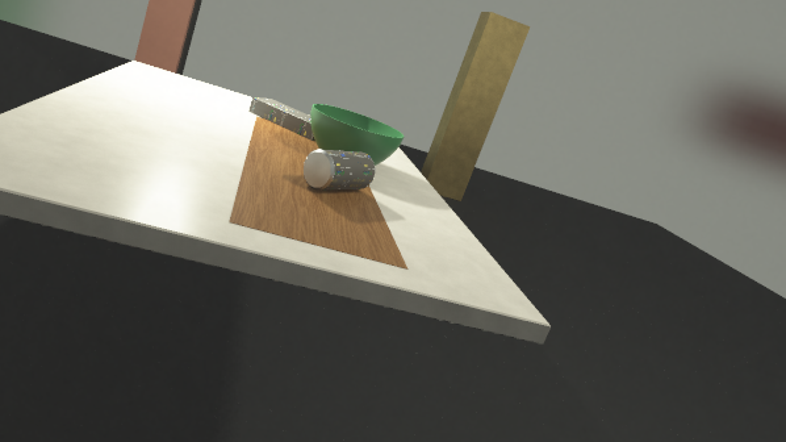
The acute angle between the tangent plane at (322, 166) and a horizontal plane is 89°.
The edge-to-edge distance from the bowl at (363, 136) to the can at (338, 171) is 93mm.
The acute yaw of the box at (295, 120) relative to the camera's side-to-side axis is 25°.
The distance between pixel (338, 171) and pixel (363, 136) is 214mm.
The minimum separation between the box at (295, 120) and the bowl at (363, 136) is 18mm.
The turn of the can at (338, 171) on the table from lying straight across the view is 55°.
